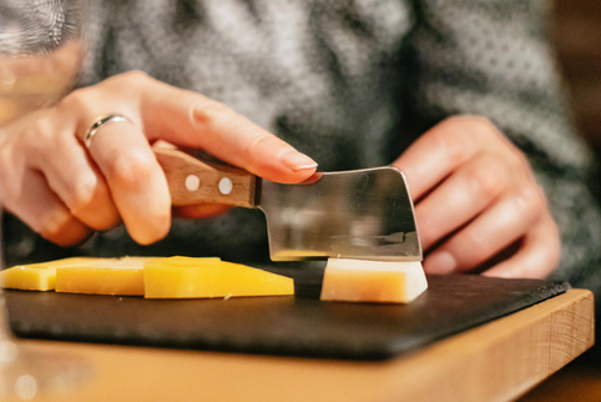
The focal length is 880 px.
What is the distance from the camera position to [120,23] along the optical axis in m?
1.31

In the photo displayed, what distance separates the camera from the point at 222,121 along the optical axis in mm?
721

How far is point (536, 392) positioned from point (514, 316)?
73 centimetres

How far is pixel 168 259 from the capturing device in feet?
2.19

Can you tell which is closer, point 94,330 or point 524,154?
point 94,330

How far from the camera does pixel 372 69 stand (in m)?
1.36

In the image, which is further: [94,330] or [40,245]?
[40,245]

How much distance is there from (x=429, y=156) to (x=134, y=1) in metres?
0.64

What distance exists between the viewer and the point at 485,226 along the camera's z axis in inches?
33.2

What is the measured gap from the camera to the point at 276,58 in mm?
1292

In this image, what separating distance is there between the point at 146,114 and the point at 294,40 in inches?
21.1

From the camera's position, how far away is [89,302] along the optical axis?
0.59 metres

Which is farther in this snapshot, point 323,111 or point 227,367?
point 323,111

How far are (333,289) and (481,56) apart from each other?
2.49 feet

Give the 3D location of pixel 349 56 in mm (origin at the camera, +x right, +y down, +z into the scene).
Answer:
(74, -219, 1343)

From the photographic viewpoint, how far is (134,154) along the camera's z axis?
71 cm

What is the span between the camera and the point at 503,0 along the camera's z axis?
1.29m

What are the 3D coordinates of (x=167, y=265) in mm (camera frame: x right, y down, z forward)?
(-92, 45, 604)

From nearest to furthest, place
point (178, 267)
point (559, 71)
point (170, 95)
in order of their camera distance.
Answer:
point (178, 267)
point (170, 95)
point (559, 71)

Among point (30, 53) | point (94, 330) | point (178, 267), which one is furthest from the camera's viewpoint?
point (178, 267)

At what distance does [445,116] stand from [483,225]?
1.42ft

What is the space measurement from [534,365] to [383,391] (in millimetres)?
191

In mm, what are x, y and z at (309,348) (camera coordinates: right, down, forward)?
(5, 73, 434)
